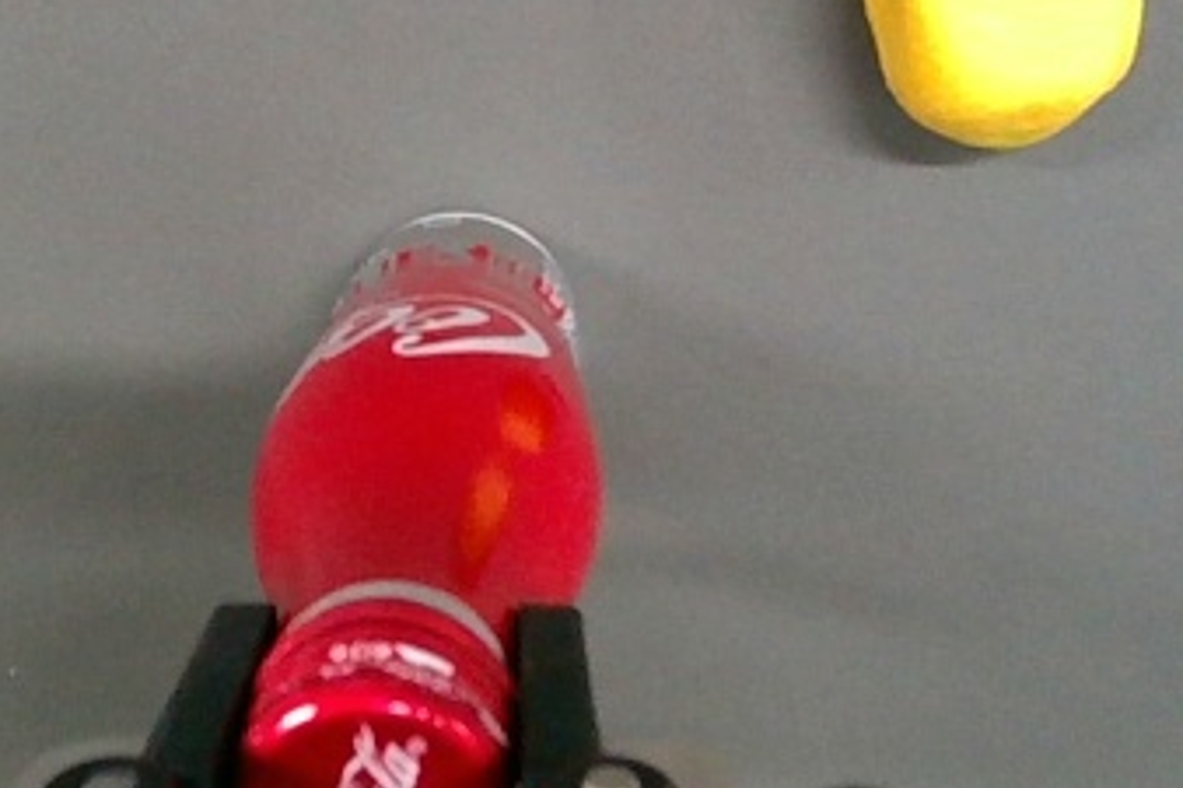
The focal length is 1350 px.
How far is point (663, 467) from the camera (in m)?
0.309
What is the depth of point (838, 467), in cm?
30.7
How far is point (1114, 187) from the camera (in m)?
0.292
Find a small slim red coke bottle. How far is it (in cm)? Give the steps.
Pixel: (425, 495)
Endpoints: (259, 567), (577, 584)
Span in the image = sqrt((577 - 259)^2 + (584 - 567)^2) = 318 px
Physical span: about 4.1 cm
Distance = focal length * physical span / span in the image = 1350 * 4.1 / 318 = 17.4 cm
